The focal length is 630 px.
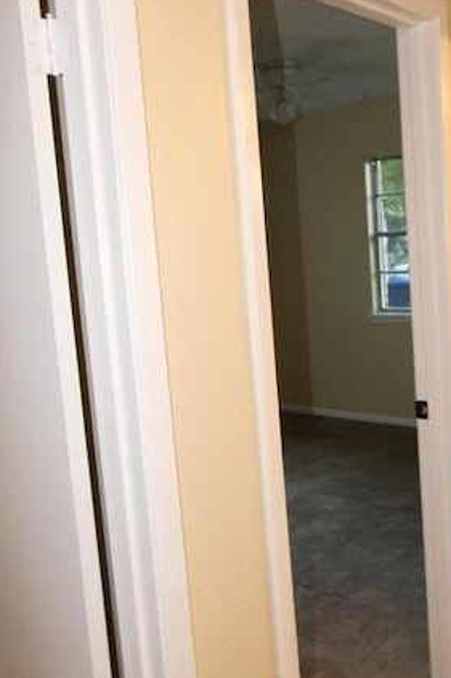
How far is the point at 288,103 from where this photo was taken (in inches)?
176

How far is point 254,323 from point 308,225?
180 inches

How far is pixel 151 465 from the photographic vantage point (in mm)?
1124

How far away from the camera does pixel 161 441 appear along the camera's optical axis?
113 centimetres

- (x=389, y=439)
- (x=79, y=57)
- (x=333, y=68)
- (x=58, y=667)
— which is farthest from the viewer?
(x=389, y=439)

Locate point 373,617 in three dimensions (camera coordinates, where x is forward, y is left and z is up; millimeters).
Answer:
(2529, -613, -1121)

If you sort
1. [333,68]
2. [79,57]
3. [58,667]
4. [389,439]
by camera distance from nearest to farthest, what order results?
1. [79,57]
2. [58,667]
3. [333,68]
4. [389,439]

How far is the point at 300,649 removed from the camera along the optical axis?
2.42 m

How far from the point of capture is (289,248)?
230 inches

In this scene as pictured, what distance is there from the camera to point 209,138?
1183 mm

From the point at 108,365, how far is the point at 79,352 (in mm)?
155

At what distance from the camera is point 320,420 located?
575 cm

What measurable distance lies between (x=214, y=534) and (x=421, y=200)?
113 cm

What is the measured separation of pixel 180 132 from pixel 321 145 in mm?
4597

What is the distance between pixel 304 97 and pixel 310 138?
25.1 inches

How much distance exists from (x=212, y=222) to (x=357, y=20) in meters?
2.48

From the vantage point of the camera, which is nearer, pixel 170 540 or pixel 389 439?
pixel 170 540

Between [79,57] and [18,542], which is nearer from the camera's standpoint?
[79,57]

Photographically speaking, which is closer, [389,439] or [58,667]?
[58,667]

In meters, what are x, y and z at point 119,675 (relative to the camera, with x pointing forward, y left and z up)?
(1.29, 0.19, -0.64)

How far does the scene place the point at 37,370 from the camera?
120 centimetres

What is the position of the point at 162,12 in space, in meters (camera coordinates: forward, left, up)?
(1.10, 0.10, 0.57)

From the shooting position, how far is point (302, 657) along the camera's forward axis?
237 cm
